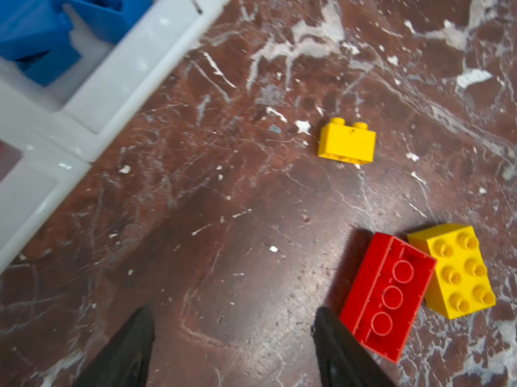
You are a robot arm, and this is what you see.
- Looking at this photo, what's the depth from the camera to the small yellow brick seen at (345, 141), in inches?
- about 6.8 inches
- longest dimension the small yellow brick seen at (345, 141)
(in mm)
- about 35 millimeters
